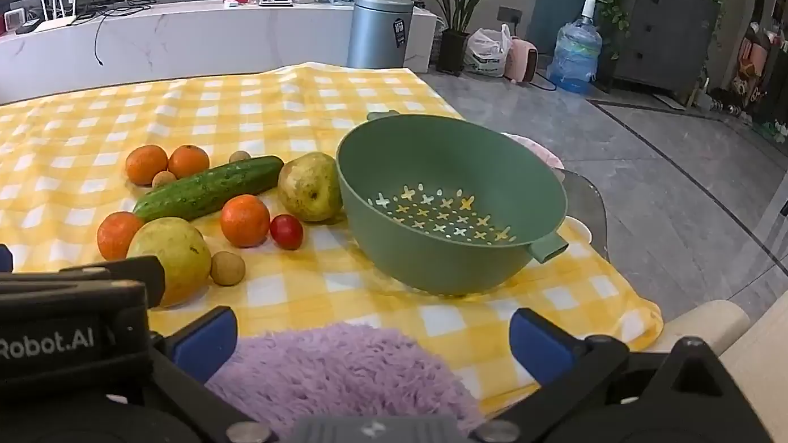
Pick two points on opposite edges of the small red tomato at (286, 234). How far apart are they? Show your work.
Actual size ≈ 2.9 cm
Edges: (286, 214), (286, 249)
Size in pixels = 249 − 214 = 35 px
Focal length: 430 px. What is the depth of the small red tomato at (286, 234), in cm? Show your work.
Distance from the camera = focal length × actual size ÷ size in pixels = 430 × 2.9 ÷ 35 = 35.6 cm
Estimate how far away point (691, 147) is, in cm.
195.4
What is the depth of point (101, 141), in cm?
45.8
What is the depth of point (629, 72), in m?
2.356
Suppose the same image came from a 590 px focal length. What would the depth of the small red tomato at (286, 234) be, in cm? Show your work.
Distance from the camera = focal length × actual size ÷ size in pixels = 590 × 2.9 ÷ 35 = 48.9 cm
